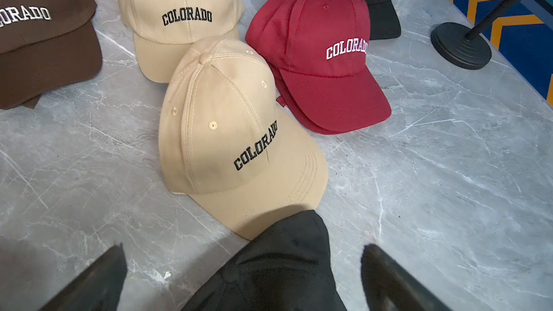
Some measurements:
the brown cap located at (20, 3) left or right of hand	Left.
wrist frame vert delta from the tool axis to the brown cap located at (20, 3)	7.0 cm up.
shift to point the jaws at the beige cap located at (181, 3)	9.7 cm to the left; 6.7 cm up.
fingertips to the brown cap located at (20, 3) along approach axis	29.2 cm.
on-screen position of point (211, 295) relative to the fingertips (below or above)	Below.
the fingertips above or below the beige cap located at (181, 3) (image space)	Below.
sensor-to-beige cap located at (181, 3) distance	37.1 cm.
